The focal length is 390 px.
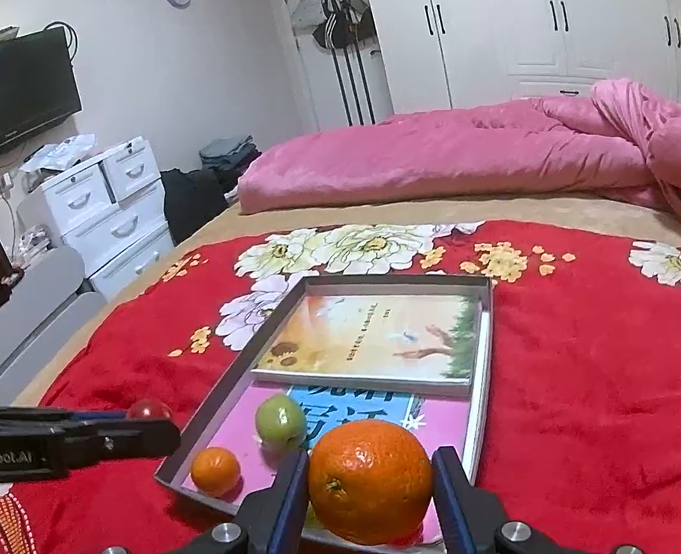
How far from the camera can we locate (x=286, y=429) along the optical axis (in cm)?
26.4

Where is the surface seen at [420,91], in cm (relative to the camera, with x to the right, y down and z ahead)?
(50.9, -131.3, 244.6)

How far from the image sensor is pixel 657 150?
1.484 ft

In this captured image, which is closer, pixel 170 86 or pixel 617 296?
pixel 617 296

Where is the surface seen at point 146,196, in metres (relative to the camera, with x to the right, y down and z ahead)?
(-0.836, -0.382, 1.520)

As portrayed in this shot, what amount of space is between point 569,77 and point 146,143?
2451 millimetres

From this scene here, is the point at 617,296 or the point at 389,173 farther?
the point at 389,173

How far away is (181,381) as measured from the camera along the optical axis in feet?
1.27

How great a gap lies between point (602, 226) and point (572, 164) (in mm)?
178

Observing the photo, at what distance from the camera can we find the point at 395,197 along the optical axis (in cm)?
77.2

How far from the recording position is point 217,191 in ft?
5.85

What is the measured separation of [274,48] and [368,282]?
3.33 m

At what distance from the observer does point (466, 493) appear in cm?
8.1

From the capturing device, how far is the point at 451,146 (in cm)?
76.1

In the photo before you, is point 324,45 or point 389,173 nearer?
point 389,173

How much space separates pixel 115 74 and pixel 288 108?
1.75m

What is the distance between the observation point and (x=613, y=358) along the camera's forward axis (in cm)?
26.9

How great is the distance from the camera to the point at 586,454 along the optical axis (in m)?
0.21

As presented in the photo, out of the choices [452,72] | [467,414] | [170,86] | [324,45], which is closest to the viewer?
[467,414]

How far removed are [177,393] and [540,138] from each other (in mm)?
779

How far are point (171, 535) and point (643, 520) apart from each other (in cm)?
33.5

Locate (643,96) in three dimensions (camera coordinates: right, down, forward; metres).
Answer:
(0.612, -0.432, 0.575)

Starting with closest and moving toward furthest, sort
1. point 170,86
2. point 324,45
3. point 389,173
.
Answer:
point 389,173
point 170,86
point 324,45
